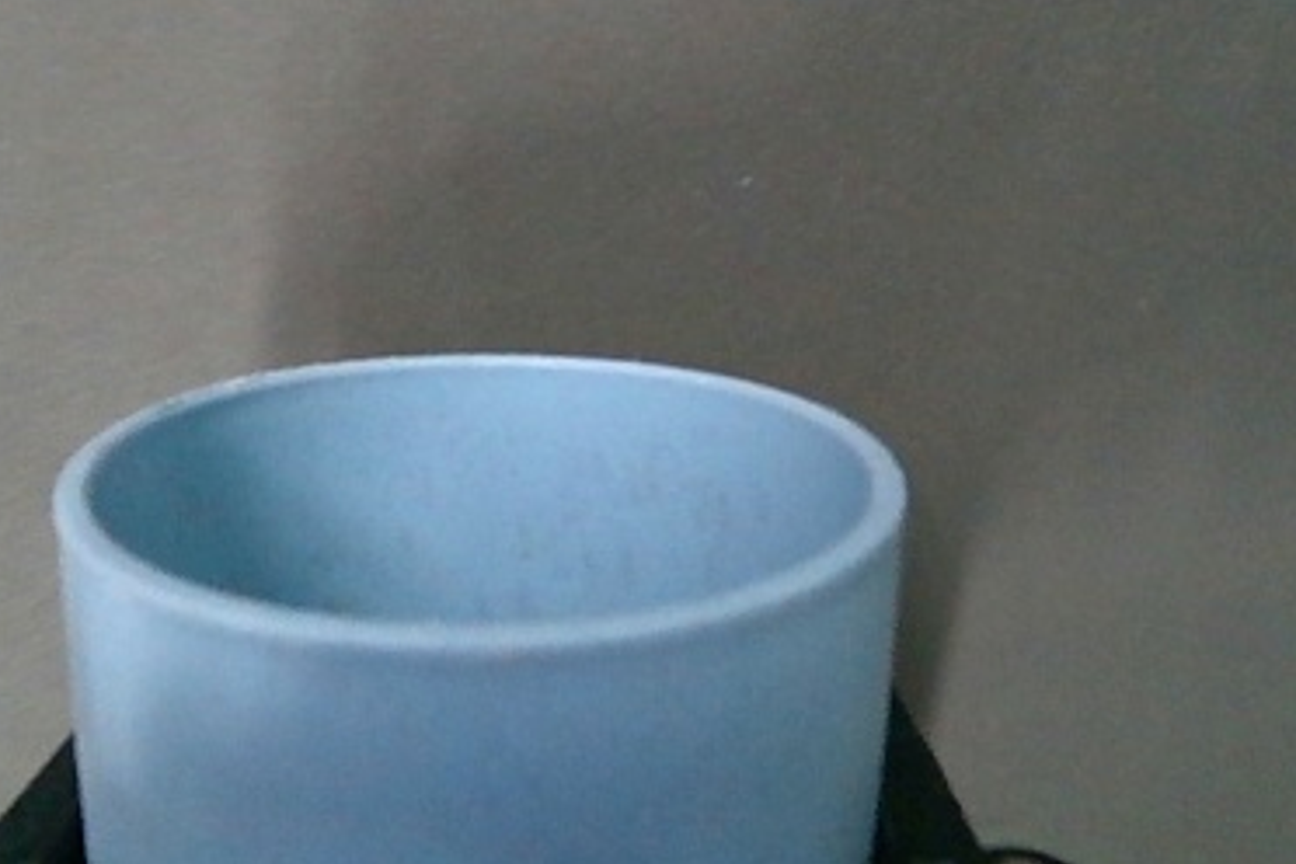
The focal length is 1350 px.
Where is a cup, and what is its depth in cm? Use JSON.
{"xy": [482, 663], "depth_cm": 9.0}
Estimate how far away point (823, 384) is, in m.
0.189
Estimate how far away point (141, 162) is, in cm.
18.5
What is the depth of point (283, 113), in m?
0.184
